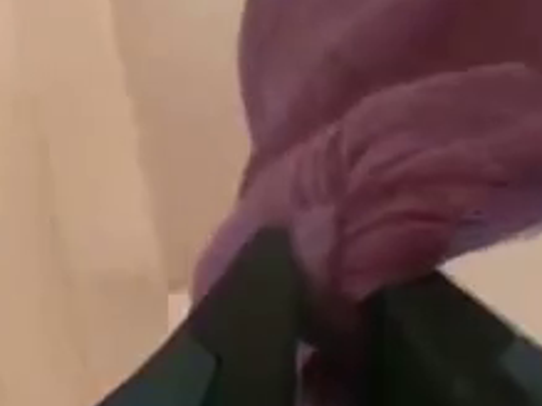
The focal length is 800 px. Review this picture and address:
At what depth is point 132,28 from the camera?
0.397m

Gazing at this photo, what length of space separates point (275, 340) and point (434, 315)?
17 millimetres

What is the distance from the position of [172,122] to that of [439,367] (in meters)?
0.337

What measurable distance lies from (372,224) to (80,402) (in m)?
0.337

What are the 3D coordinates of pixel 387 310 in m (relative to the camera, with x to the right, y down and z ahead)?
(0.012, 0.011, 0.085)

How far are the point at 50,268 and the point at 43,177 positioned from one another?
46mm

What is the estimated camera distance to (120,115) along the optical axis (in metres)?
0.399

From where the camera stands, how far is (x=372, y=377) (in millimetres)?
93

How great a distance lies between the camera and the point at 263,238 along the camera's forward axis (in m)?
0.101

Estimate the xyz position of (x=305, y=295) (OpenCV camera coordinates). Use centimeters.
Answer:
(0.4, 1.1, 9.4)

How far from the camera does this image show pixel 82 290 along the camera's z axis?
0.402m

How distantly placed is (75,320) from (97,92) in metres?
0.114

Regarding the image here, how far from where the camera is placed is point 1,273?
40.4 centimetres

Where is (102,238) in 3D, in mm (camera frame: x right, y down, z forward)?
(-84, 17, 401)

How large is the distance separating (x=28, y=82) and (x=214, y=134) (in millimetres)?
98

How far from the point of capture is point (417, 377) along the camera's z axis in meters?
0.077

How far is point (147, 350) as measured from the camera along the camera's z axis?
1.320 feet

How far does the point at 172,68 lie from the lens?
397 mm
